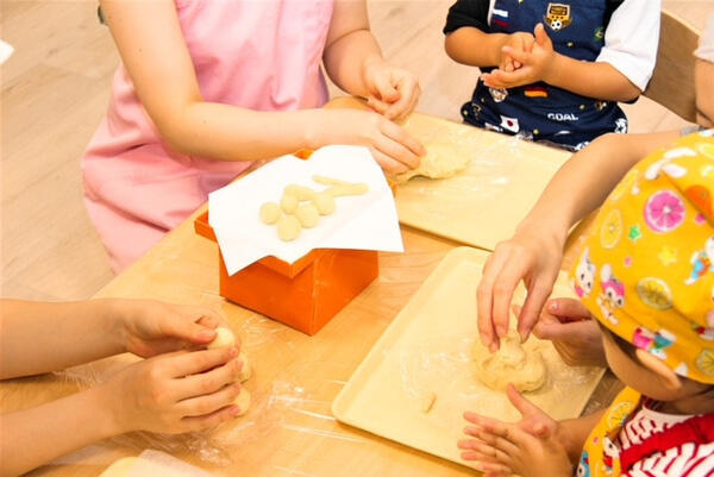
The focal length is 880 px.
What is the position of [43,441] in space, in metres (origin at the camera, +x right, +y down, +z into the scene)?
(-0.33, 0.21, 0.91)

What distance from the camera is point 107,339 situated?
3.32 feet

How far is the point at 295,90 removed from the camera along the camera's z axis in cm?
147

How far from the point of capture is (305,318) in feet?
3.46

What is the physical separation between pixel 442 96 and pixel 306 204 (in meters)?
1.79

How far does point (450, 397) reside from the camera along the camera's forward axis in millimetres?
974

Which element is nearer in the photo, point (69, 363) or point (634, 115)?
point (69, 363)

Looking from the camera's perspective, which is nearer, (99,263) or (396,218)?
(396,218)

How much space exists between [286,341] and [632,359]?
448 mm

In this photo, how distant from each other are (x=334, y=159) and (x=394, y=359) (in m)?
0.30

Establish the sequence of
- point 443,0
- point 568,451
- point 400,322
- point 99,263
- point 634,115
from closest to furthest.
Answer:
point 568,451 < point 400,322 < point 99,263 < point 634,115 < point 443,0

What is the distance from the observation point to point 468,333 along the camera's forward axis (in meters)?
1.05

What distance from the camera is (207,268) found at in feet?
3.77

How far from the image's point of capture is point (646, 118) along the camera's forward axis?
2.64m

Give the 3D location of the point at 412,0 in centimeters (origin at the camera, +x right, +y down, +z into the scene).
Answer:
(20, -88, 324)

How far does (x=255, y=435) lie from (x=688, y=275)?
498 mm

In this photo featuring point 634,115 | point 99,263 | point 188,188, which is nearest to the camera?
point 188,188

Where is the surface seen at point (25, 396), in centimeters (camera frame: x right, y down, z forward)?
(-38, 18, 101)

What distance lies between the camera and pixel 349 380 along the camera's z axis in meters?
0.99

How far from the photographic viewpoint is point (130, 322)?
0.98 metres

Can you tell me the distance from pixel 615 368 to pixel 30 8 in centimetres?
292

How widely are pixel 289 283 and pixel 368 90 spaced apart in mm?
514

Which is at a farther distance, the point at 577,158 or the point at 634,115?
the point at 634,115
